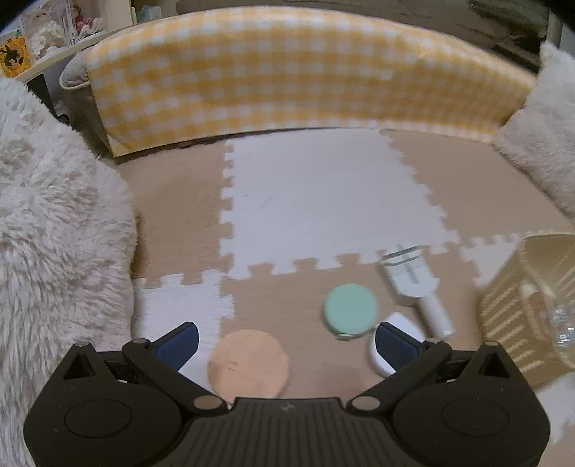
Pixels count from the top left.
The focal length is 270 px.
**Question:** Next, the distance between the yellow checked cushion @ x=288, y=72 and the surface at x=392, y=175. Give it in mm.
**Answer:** around 230 millimeters

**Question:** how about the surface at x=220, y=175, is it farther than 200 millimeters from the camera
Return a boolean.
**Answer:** true

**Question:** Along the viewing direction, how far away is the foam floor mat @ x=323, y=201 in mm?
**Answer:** around 337 millimeters

